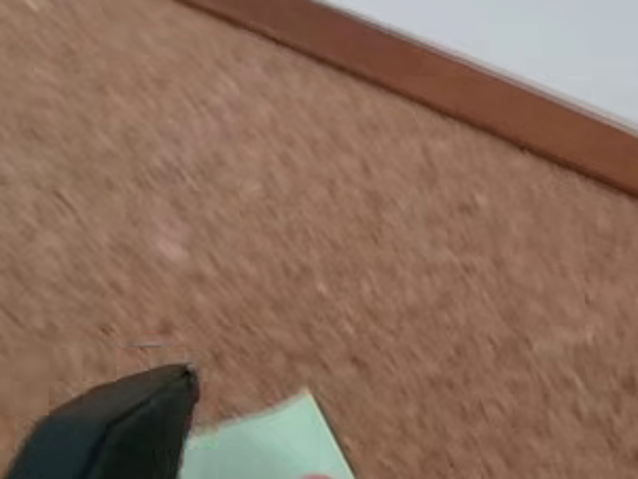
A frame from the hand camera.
Q: What's the length of the vector from the spot at pixel (198, 49) to the spot at pixel (79, 198)?
a: 97mm
b: 51mm
c: 186mm
d: 26mm
A: b: 51mm
Q: quick q: the spot at pixel (79, 198) farther from cam than the spot at pixel (185, 81)?
a: No
b: Yes
A: a: No
Q: Give me the depth of the spot at pixel (556, 285).
a: 142mm
b: 89mm
A: a: 142mm
Q: Who's closer to the camera, the spot at pixel (198, 49) or the spot at pixel (564, 227)?
a: the spot at pixel (564, 227)
b: the spot at pixel (198, 49)
A: a: the spot at pixel (564, 227)
Q: Give me the range from the camera to the spot at pixel (62, 113).
a: 169mm
b: 276mm
A: a: 169mm
Q: Find the distance between the spot at pixel (355, 272) and the camera.
a: 16mm
b: 143mm
c: 33mm
d: 68mm
A: b: 143mm
